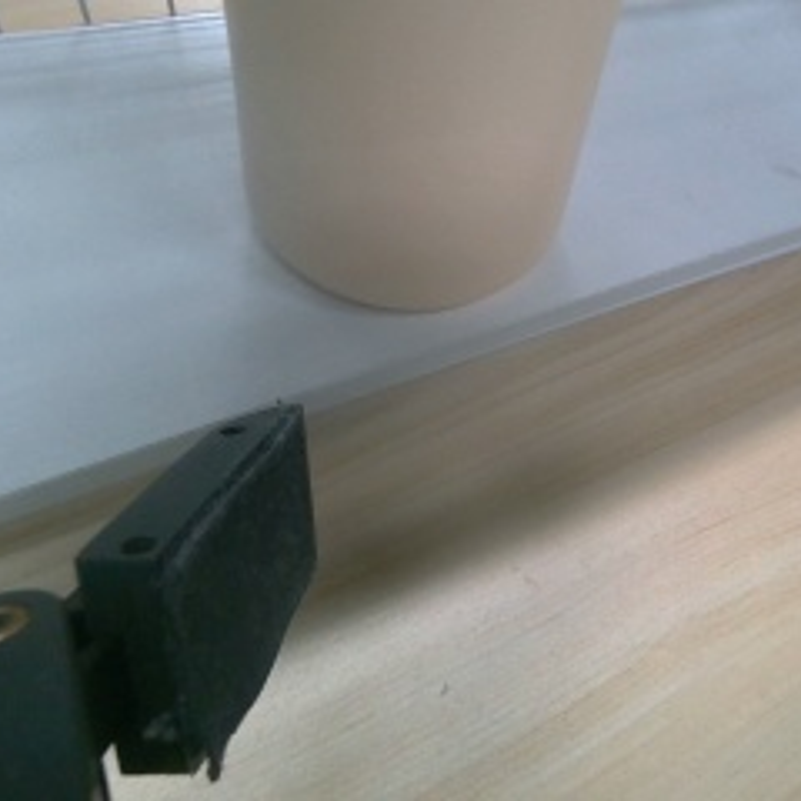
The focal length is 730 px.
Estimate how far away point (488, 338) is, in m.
0.19
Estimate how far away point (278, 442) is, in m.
0.09
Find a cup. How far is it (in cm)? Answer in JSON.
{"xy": [415, 101], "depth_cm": 13.4}
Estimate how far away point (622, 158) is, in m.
0.23
